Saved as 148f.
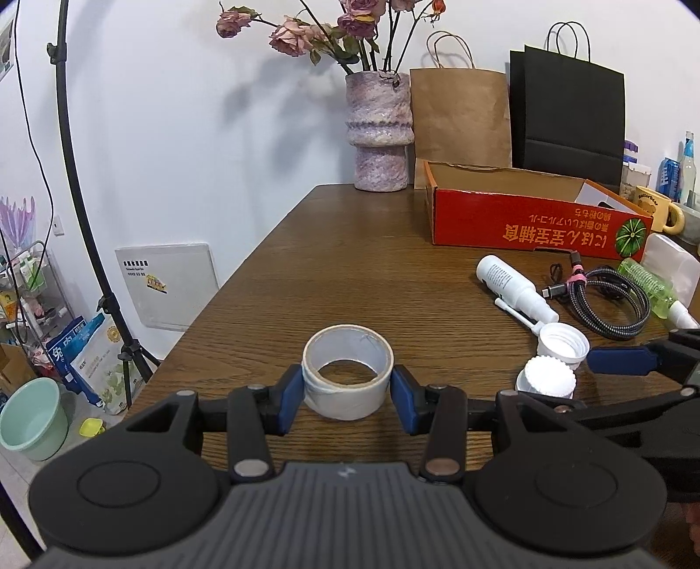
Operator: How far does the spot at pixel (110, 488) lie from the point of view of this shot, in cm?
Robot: The distance between the camera and the spot at pixel (110, 488) comes out to 4.1 centimeters.
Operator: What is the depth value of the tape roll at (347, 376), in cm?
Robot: The tape roll at (347, 376) is at a depth of 21.0 centimeters.
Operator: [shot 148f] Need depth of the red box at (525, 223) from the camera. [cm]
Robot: Seen from the camera, the red box at (525, 223) lies at a depth of 34.2 centimeters.
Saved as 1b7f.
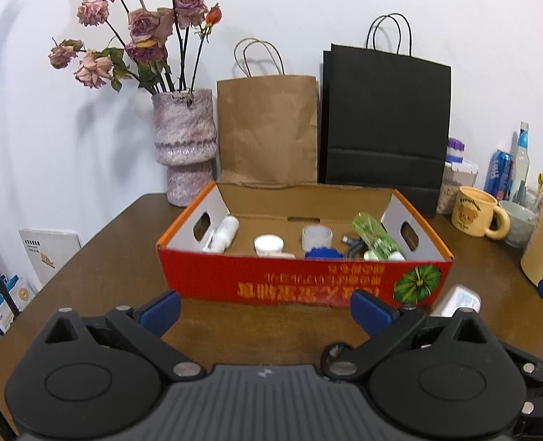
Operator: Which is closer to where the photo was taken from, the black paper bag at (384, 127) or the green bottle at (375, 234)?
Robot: In the depth comparison of the black paper bag at (384, 127) and the green bottle at (375, 234), the closer one is the green bottle.
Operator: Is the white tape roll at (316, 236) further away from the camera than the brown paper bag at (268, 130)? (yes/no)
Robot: no
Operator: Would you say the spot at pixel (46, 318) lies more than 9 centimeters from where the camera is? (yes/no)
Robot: yes
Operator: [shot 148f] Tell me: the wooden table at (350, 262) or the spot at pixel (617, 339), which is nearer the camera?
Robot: In the depth comparison of the wooden table at (350, 262) and the spot at pixel (617, 339), the closer one is the spot at pixel (617, 339).
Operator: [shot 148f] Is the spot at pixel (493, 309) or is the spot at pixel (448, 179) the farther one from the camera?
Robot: Out of the spot at pixel (493, 309) and the spot at pixel (448, 179), the one further from the camera is the spot at pixel (448, 179).
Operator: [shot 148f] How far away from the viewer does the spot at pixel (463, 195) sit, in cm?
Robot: Seen from the camera, the spot at pixel (463, 195) lies at a depth of 34.0 centimeters.
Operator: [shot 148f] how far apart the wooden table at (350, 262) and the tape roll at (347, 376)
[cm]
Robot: From the wooden table at (350, 262) to the tape roll at (347, 376) it is 16.9 centimeters.
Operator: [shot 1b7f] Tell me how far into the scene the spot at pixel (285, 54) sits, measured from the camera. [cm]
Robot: The estimated depth of the spot at pixel (285, 54) from the camera is 49.5 centimeters.
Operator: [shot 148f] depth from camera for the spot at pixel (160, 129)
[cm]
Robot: The spot at pixel (160, 129) lies at roughly 70.6 centimeters from the camera.
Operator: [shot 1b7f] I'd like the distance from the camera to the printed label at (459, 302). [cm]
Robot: The estimated depth of the printed label at (459, 302) from the camera is 19.2 centimeters.
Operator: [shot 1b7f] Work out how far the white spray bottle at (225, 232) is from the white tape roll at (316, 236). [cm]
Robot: The vector from the white spray bottle at (225, 232) to the white tape roll at (316, 236) has a length of 13.6 centimeters.
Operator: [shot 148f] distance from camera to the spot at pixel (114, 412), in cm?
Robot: Judging by eye, the spot at pixel (114, 412) is 97.3 centimeters from the camera.
